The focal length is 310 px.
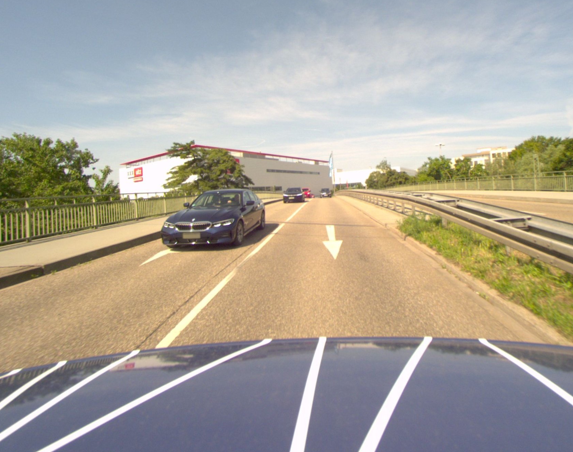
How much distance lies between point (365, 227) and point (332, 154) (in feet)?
219

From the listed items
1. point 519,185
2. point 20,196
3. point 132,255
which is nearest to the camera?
point 132,255

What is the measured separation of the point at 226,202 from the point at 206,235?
382cm

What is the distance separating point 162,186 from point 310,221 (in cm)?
3778

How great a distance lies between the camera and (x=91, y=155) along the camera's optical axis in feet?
193

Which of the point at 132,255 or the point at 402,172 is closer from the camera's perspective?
the point at 132,255

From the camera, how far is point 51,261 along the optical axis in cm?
748

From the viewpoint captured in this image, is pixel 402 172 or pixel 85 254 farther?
pixel 402 172

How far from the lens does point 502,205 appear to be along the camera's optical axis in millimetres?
15353

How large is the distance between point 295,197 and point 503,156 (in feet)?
194

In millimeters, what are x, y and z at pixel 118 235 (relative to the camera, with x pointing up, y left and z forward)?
(-225, 5285, 10879)

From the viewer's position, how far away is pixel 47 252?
8638 millimetres

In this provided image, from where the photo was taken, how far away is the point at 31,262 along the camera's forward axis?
7522mm

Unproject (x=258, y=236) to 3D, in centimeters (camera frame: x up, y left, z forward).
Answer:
(-28, 83, 1041)

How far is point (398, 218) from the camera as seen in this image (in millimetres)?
11156

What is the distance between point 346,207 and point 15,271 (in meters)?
16.8

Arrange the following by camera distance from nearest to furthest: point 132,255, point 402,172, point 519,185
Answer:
point 132,255 < point 519,185 < point 402,172

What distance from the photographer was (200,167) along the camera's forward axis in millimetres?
46891

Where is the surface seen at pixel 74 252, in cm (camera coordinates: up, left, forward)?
(-57, 499, 832)

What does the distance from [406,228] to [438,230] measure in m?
2.22

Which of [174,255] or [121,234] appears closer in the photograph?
[174,255]

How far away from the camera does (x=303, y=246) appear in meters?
8.19

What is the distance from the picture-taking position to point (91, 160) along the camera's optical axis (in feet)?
190
